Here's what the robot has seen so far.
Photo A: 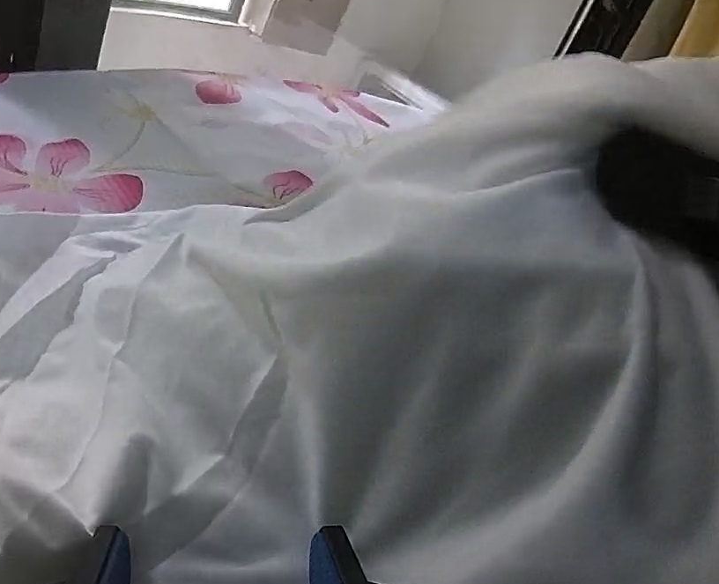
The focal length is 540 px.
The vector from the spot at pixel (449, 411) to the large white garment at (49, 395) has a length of 10.2 cm.
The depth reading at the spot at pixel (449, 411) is 11.7 cm.
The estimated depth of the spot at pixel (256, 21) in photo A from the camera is 182.9 cm.
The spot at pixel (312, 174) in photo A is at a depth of 32.8 cm.
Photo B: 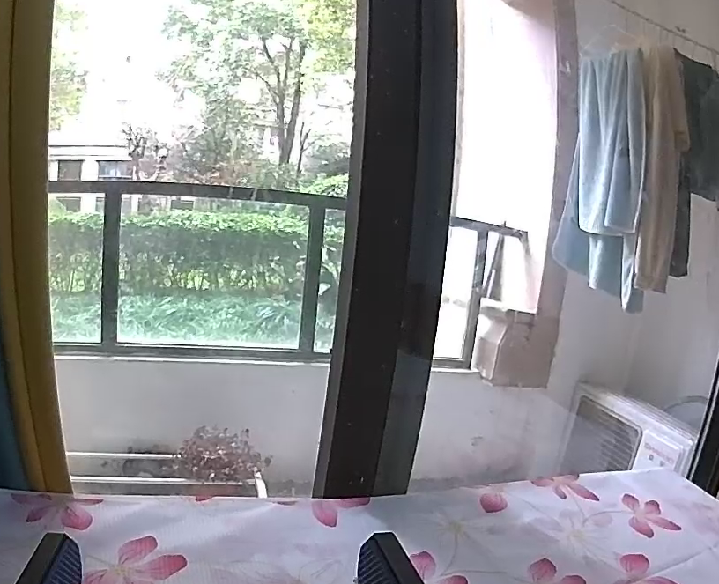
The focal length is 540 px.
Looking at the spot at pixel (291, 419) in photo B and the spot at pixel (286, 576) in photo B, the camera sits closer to the spot at pixel (286, 576) in photo B.
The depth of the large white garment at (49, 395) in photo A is 12.5 cm.
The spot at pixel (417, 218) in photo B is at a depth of 60.3 cm.
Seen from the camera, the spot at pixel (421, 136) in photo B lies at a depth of 59.3 cm.
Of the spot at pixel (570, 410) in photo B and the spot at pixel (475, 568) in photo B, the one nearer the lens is the spot at pixel (475, 568) in photo B.
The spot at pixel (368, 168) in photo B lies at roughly 56.7 cm from the camera.
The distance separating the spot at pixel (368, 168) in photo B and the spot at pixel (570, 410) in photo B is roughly 208.0 cm.
